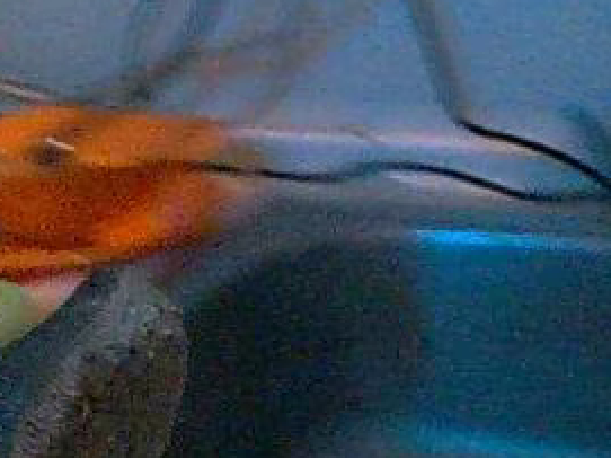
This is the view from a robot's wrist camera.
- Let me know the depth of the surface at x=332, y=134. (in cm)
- 68.6 centimeters.
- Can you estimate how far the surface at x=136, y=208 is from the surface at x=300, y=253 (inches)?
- ~4.0 inches
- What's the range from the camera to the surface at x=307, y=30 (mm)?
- Its depth is about 658 millimeters.
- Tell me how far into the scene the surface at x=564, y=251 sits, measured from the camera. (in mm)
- Roughly 555 millimeters from the viewpoint.
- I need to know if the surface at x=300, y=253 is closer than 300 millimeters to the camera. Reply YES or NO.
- NO
